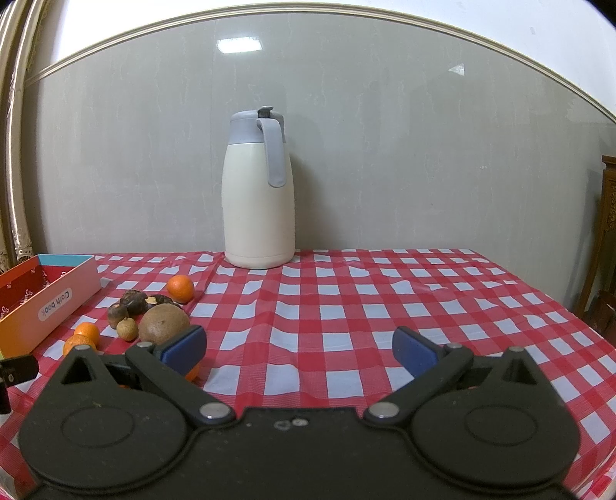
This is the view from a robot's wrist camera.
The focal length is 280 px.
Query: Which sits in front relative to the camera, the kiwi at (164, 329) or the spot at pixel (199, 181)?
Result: the kiwi at (164, 329)
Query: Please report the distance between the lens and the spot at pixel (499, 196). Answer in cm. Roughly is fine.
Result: 57 centimeters
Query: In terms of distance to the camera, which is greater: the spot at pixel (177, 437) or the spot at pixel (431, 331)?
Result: the spot at pixel (431, 331)
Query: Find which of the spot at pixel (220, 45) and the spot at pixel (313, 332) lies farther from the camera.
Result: the spot at pixel (220, 45)
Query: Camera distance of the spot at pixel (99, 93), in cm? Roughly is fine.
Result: 48 centimeters
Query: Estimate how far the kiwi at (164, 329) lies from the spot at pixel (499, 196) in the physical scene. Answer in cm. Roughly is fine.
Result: 74 centimeters
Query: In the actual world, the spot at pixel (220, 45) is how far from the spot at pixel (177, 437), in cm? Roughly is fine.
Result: 67 centimeters
